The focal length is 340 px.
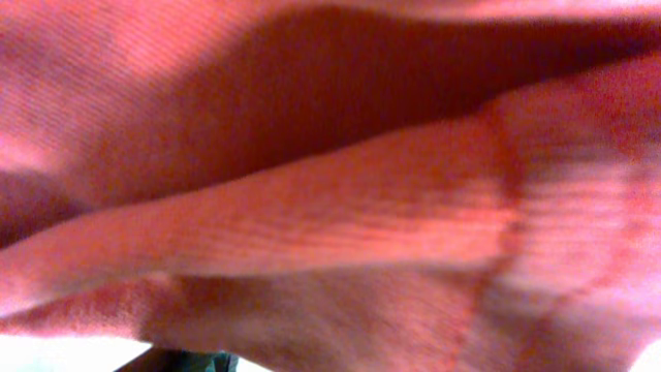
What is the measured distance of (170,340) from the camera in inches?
2.63

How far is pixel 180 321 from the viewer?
0.071 metres

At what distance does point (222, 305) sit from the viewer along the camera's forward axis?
0.236ft

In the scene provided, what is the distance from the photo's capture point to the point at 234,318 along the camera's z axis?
2.83 inches
